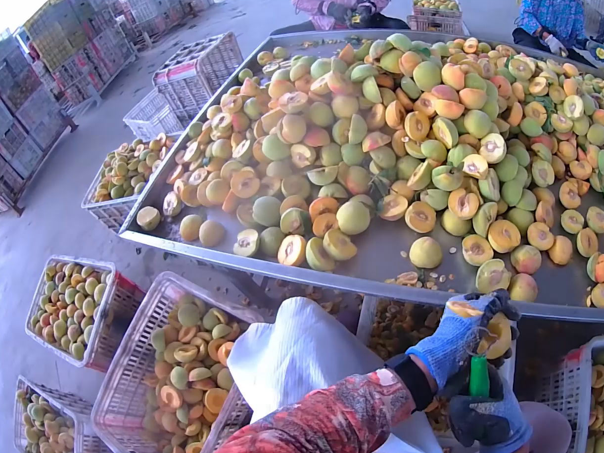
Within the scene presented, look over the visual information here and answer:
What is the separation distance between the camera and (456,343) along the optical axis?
267mm

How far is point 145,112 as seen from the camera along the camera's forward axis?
5.398ft

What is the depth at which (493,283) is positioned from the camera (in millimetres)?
439

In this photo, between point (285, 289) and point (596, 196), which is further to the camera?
point (285, 289)

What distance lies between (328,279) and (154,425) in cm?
72.8

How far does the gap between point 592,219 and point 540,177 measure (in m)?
0.162

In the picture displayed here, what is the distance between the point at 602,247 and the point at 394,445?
63.9 cm

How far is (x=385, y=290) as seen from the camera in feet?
1.535

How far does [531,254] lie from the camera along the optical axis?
1.446ft

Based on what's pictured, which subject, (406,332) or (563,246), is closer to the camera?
(563,246)

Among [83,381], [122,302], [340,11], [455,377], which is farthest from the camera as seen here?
[340,11]

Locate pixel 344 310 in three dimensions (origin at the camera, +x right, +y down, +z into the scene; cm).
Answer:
(13.4, 26.8, 93.7)

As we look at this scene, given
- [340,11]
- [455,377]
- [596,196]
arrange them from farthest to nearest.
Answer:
[340,11] > [596,196] > [455,377]

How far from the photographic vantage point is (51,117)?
2.344m

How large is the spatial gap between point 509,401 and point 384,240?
40.3 centimetres

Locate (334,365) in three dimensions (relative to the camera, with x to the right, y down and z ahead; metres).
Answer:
(0.052, 0.227, 0.458)

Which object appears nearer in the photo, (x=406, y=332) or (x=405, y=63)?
(x=405, y=63)

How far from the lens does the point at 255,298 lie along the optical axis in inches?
38.64

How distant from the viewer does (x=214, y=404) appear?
618 mm

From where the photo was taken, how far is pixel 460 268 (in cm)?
50.5

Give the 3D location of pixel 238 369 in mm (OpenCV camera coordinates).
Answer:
(-118, 258, 501)

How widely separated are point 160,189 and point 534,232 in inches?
36.14

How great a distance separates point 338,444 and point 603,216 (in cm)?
70.9
